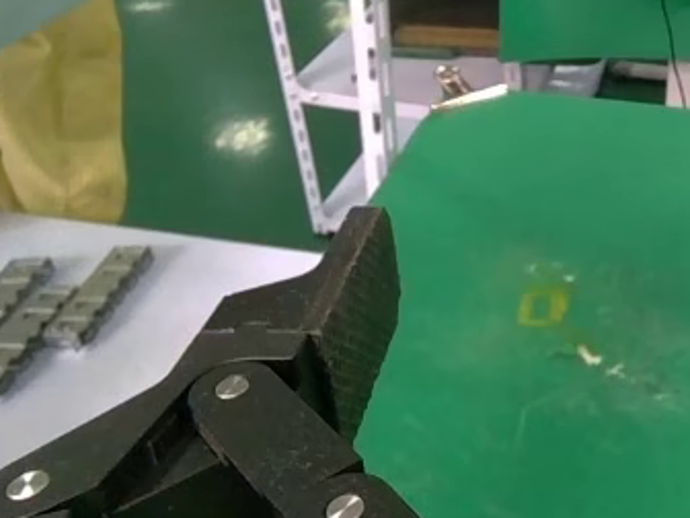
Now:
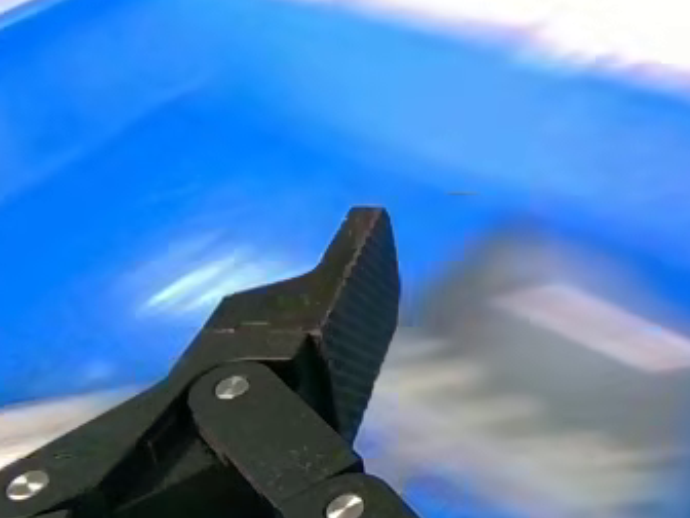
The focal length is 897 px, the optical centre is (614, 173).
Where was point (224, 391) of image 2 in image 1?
on the gripper
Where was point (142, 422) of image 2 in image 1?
on the gripper
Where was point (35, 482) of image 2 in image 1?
on the gripper
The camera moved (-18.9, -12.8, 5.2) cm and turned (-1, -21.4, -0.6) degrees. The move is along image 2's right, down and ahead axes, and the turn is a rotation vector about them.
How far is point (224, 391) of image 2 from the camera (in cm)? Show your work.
Same point in image 1: it moves with the camera, so can't triangulate
Depth ≈ 10.6 cm
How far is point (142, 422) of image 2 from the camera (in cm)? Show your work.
Same point in image 1: it moves with the camera, so can't triangulate
Depth ≈ 10.2 cm
